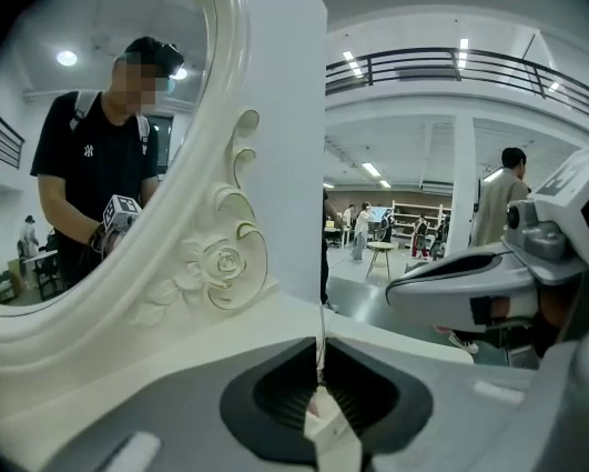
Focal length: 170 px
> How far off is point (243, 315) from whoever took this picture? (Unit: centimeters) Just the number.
25.9
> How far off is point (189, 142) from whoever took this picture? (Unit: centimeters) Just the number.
18.7
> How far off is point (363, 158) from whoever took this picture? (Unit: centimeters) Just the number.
328.2
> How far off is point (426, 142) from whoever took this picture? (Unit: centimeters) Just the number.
219.0
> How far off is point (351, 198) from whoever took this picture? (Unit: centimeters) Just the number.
407.8
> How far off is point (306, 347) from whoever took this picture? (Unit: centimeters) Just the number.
8.5
